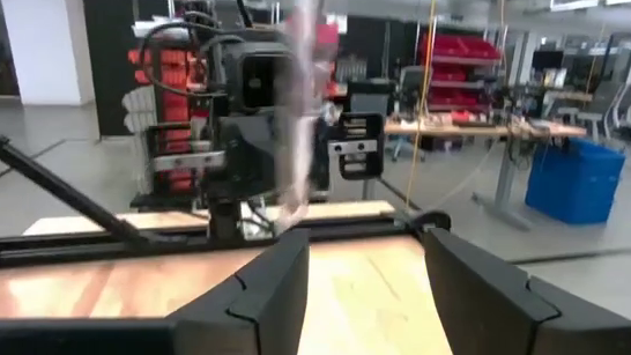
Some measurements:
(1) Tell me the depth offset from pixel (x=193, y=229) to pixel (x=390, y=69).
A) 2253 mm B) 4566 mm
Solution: B) 4566 mm
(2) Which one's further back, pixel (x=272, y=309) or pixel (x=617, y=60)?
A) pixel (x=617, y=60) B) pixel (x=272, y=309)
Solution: A) pixel (x=617, y=60)
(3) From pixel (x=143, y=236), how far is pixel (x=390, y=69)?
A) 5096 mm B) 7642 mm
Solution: A) 5096 mm
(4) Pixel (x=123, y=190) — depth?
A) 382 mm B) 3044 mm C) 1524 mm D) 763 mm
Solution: B) 3044 mm
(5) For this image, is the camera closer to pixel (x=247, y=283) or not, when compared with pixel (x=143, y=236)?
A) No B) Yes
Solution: B) Yes
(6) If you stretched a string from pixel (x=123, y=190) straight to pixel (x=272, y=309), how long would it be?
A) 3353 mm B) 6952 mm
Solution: A) 3353 mm
